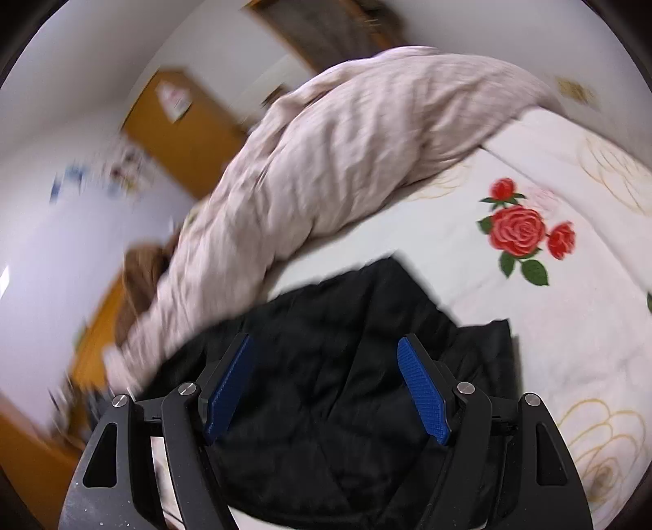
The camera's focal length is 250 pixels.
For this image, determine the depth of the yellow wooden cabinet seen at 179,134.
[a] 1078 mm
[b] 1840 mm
b
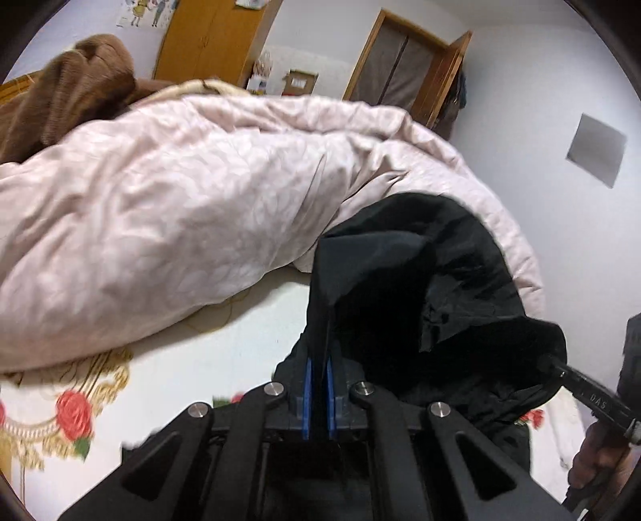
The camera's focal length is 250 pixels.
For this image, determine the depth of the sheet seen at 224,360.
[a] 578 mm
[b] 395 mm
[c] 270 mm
c
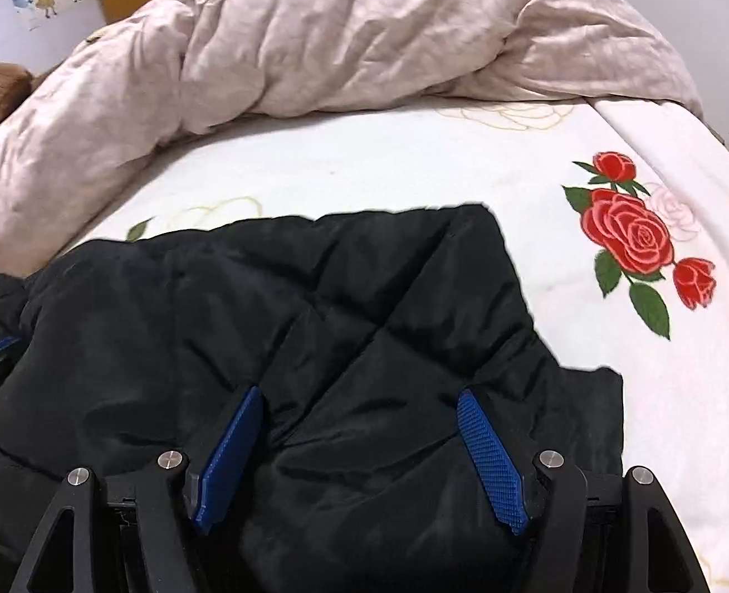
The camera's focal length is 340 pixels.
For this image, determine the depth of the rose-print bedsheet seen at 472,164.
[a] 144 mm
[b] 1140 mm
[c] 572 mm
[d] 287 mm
d
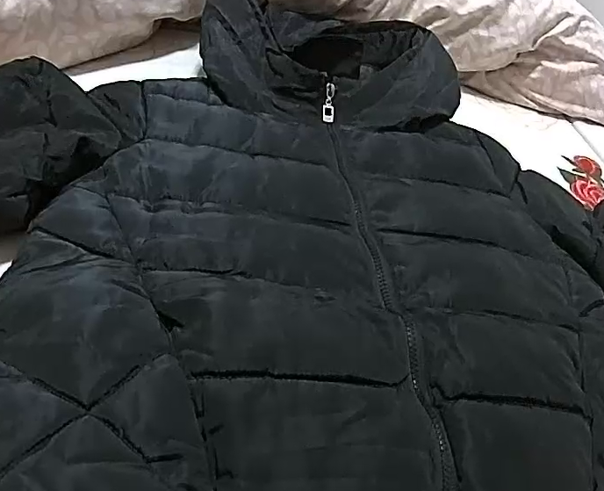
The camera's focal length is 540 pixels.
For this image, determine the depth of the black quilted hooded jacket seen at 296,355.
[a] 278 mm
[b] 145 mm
a
